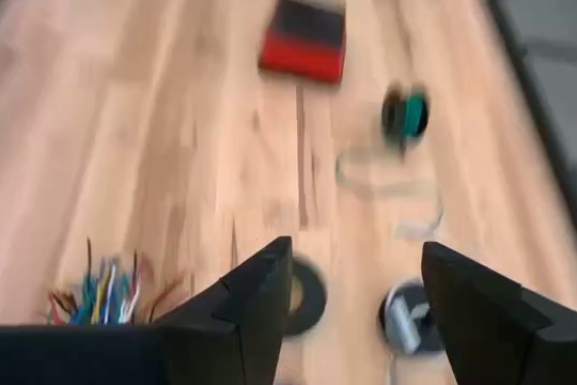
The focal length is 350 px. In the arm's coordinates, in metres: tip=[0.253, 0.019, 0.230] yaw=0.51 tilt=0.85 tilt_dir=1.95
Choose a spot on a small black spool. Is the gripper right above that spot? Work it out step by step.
Small black spool: at (306, 314)
Spot straight below the gripper: (301, 330)
Error right in the picture ≈ 0.004 m
Error up in the picture ≈ 0.014 m
Picture right, in the arm's axes = (cos(yaw), sin(yaw)) = (cos(0.51), sin(0.51)) = (0.873, 0.488)
Picture up, in the arm's axes = (-sin(yaw), cos(yaw)) = (-0.488, 0.873)
Move = error right * picture right + error up * picture up = 0.004 * (0.873, 0.488) + 0.014 * (-0.488, 0.873) = (-0.003, 0.014) m
New position = tip + move = (0.253, 0.019) + (-0.003, 0.014) = (0.250, 0.033) m
Length of the move = sqrt((-0.003)^2 + 0.014^2) = 0.014 m
Lined up (within 0.02 m)? 0.014 < 0.02, so yes
